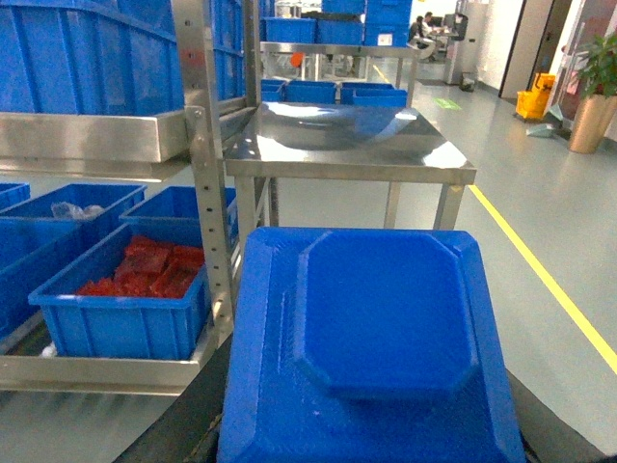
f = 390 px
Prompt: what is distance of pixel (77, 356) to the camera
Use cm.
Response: 91.0 cm

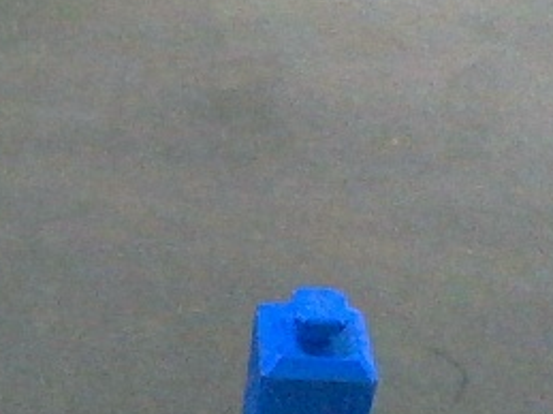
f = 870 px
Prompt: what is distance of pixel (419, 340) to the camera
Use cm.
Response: 47.9 cm

